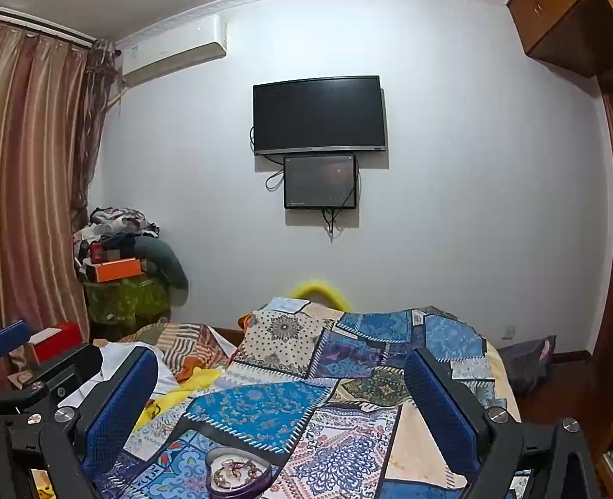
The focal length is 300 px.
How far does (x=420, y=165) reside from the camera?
61.47 inches

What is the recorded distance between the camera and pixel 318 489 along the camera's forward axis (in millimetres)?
304

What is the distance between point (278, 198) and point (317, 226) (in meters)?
0.282

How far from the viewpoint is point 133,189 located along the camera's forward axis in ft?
6.336

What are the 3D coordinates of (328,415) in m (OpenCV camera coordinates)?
(0.048, 0.312, 0.508)

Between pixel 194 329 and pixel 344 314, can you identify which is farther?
pixel 194 329

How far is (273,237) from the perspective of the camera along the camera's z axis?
1781mm

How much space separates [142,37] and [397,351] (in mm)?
2718

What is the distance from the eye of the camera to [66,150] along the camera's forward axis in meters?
1.564

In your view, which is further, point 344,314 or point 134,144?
point 134,144

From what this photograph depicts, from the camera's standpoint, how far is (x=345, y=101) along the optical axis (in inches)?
59.99

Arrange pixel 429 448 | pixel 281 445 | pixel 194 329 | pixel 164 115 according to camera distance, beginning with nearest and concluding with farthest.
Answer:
pixel 429 448 < pixel 281 445 < pixel 194 329 < pixel 164 115

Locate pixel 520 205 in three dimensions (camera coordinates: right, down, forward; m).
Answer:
(1.291, -0.278, 1.457)

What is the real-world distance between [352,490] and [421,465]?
0.119 meters

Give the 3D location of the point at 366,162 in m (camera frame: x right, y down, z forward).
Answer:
(0.341, -0.488, 1.616)

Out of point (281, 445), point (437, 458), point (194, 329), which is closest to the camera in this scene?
point (437, 458)

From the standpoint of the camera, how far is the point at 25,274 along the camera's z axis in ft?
3.992

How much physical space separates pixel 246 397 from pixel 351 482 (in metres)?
0.307

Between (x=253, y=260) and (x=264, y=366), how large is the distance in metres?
1.078

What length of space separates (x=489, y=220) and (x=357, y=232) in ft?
2.633

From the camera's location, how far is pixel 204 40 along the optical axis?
60.89 inches

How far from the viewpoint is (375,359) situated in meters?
0.847

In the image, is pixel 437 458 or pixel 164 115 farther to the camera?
pixel 164 115
